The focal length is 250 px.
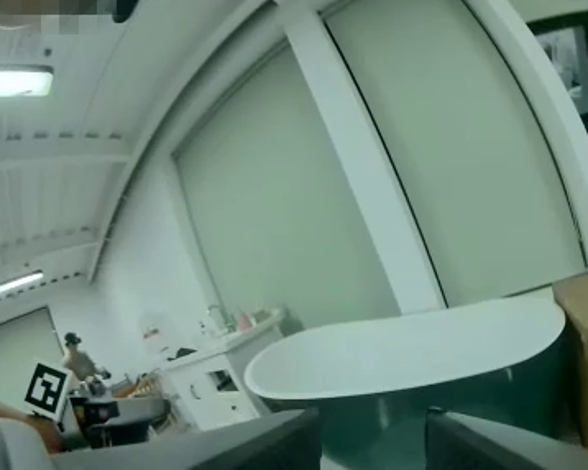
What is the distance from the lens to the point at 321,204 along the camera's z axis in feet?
5.046

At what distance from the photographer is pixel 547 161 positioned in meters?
0.781

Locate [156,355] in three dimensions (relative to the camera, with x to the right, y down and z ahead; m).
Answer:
(-1.611, 1.245, 2.593)

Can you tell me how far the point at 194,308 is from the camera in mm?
2210

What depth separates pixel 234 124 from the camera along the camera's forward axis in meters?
1.953

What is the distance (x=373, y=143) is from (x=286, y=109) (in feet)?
2.464

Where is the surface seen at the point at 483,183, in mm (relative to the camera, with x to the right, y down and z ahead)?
(889, -298, 980)

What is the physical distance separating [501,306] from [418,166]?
810 mm

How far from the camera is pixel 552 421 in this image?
1.165ft

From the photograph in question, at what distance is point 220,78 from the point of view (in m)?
1.813

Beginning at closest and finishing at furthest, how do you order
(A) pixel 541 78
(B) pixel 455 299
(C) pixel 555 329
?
(C) pixel 555 329 → (A) pixel 541 78 → (B) pixel 455 299

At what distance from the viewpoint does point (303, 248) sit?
1636 millimetres

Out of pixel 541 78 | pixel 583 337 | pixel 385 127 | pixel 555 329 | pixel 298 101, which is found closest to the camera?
pixel 583 337

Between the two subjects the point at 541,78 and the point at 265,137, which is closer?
the point at 541,78

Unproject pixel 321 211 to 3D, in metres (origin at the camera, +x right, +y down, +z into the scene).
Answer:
(0.160, -0.147, 1.541)

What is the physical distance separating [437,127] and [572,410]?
141.3cm

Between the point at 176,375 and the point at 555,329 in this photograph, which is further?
the point at 176,375

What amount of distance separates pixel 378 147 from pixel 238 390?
1502mm

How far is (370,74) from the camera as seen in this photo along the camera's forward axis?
4.283ft

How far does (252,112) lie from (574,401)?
2.393m

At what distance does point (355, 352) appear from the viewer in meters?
1.152

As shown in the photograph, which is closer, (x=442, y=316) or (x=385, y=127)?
(x=442, y=316)

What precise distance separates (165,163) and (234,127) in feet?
2.774
